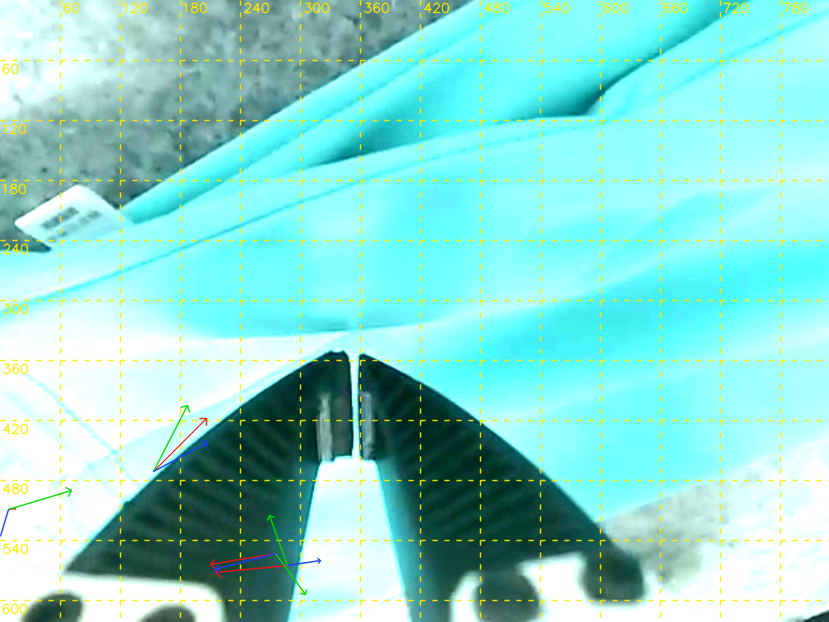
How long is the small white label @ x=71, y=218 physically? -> About 17 mm.
